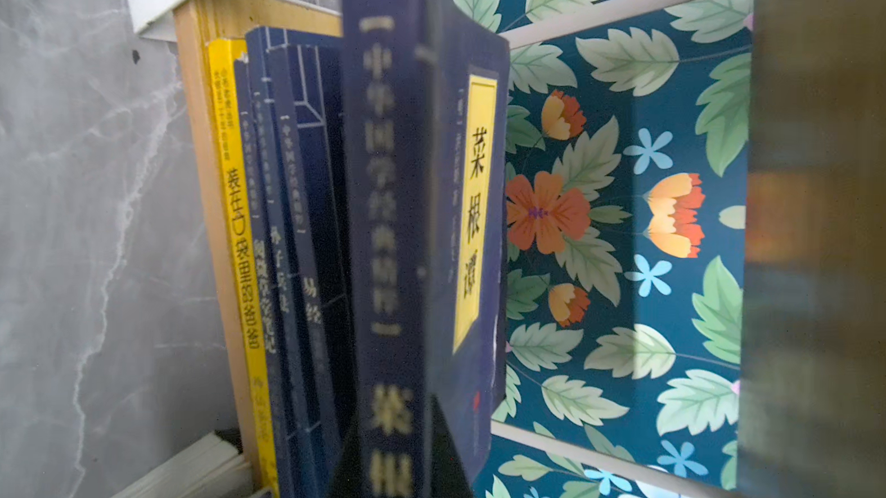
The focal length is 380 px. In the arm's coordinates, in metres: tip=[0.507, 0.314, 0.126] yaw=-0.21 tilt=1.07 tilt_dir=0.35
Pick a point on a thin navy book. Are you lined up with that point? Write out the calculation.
Thin navy book: pixel (285, 429)
Going straight down, the gripper lands at: (168, 336)
Gap right in the picture: about 0.009 m
Gap up in the picture: about -0.022 m
Picture right, in the arm's axes = (cos(yaw), sin(yaw)) = (cos(-0.21), sin(-0.21)) = (0.978, -0.208)
Picture up, in the arm's axes = (-sin(yaw), cos(yaw)) = (0.208, 0.978)
Move = gap right * picture right + gap up * picture up = 0.009 * (0.978, -0.208) + (-0.022) * (0.208, 0.978) = (0.004, -0.023) m
Target = tip + move = (0.507, 0.314) + (0.004, -0.023) = (0.511, 0.291) m
Length of the move = sqrt(0.004^2 + (-0.023)^2) = 0.023 m
Lined up (within 0.02 m)? 0.023 >= 0.02, so no
